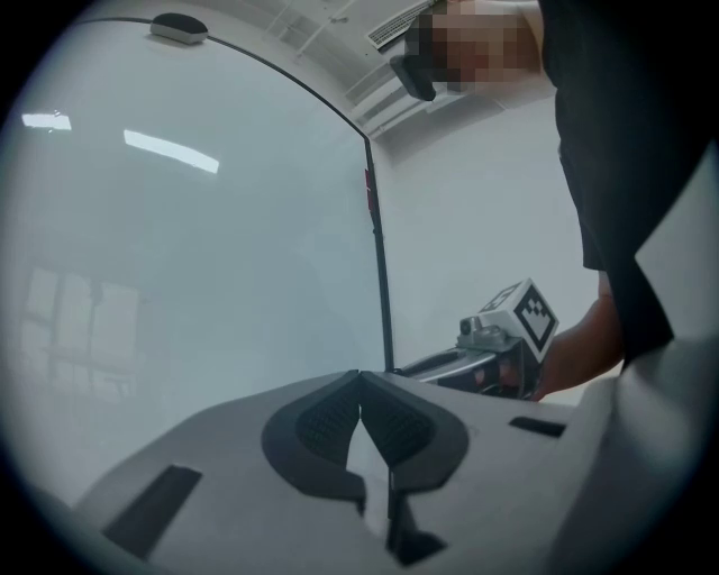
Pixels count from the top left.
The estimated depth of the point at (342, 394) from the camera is 9 centimetres.
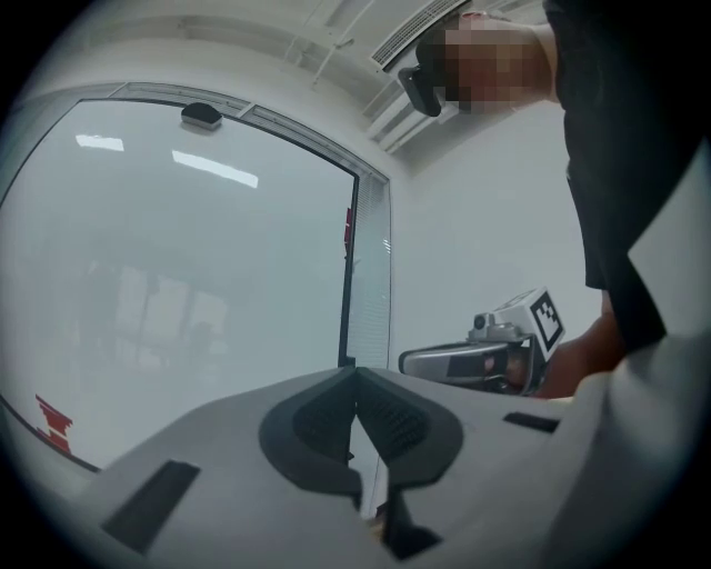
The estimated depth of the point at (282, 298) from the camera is 33 centimetres.
